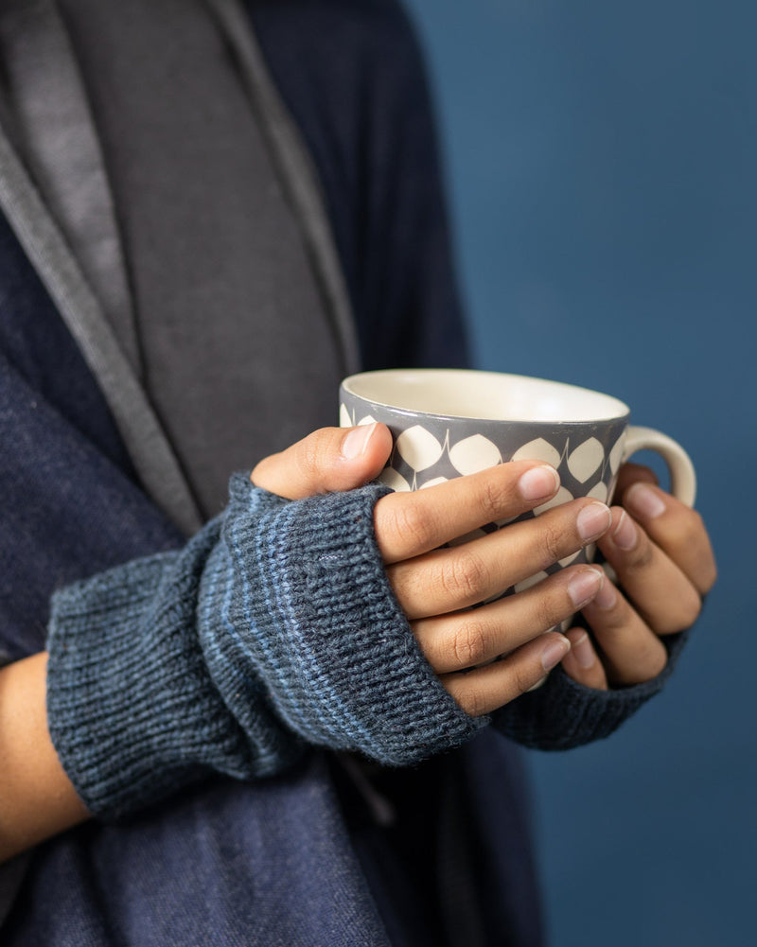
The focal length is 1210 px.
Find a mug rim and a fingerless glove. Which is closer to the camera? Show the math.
Mug rim: at (451, 374), depth: about 52.3 cm
Fingerless glove: at (240, 657), depth: about 45.5 cm
Compare the depths: 45.5 < 52.3
Closer: fingerless glove
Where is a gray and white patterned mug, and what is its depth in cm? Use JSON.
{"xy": [504, 430], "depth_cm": 41.6}
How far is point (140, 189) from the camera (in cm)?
58.4
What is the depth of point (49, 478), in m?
0.509
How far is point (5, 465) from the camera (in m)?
0.501
